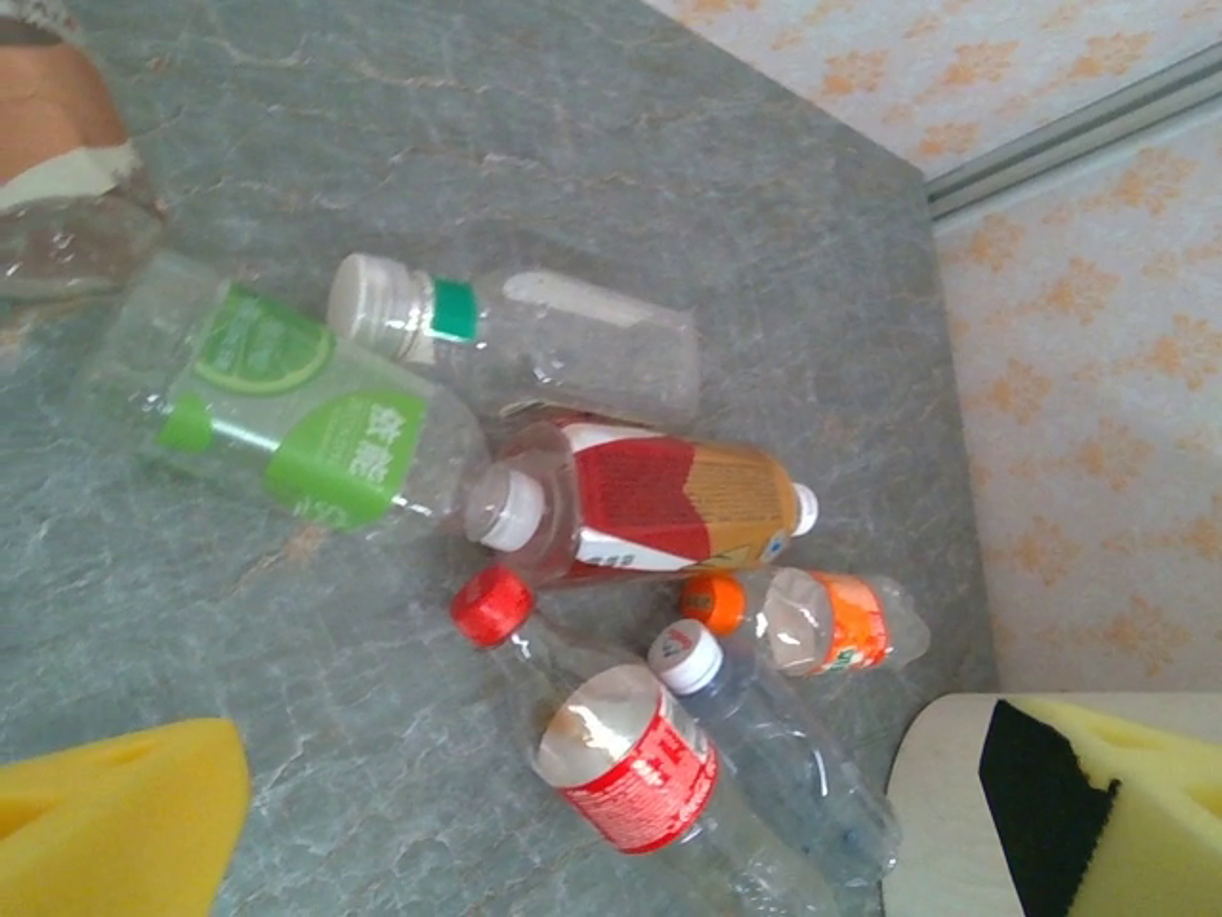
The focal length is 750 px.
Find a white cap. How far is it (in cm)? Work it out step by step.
Location: (508, 511)
Endpoints: (485, 546), (522, 472)
Size in pixels = √((522 − 485)² + (546 − 472)²) = 83 px
Physical size ≈ 3.3 cm
Depth = focal length × physical size ÷ size in pixels = 750 × 3.3 ÷ 83 = 29.8 cm
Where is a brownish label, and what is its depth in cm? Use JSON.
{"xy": [58, 115], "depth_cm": 20.2}
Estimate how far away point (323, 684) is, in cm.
27.9
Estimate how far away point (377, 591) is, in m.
0.299
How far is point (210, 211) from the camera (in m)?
0.283
